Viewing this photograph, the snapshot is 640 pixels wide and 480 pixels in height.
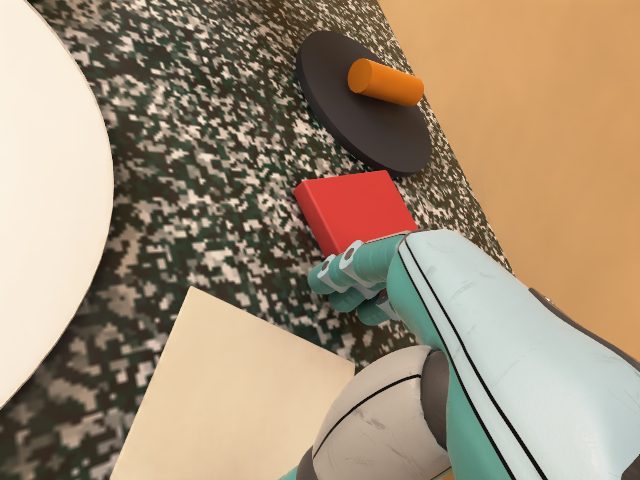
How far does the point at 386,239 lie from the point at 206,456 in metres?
0.110

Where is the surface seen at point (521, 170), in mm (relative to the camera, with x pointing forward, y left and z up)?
(488, -236, 81)

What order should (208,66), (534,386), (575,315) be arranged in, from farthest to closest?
(575,315) → (208,66) → (534,386)

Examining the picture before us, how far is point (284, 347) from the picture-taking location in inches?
8.15

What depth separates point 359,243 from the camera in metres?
0.183

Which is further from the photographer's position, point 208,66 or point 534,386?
point 208,66

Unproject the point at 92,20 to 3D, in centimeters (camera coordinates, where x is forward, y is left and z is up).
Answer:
(22.8, 12.4, 12.0)

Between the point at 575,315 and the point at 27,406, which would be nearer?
the point at 27,406

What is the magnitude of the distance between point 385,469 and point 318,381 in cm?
11.8

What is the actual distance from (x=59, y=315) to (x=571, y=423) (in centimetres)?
14.8

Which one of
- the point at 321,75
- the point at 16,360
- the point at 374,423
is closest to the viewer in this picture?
the point at 374,423

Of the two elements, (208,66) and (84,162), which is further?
(208,66)

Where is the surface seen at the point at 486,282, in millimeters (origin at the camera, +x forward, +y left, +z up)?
(104, -41, -11)

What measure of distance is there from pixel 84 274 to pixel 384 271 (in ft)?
0.359

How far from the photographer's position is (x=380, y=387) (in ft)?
0.318

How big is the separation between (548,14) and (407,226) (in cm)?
34.2

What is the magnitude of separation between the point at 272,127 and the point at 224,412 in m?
0.181

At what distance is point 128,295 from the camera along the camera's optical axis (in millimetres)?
175

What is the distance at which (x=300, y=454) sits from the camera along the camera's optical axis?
0.187 m

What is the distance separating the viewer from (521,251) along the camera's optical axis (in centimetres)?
49.3

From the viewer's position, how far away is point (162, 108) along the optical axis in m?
0.230

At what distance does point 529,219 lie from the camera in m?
0.484

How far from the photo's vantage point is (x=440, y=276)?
0.111 metres
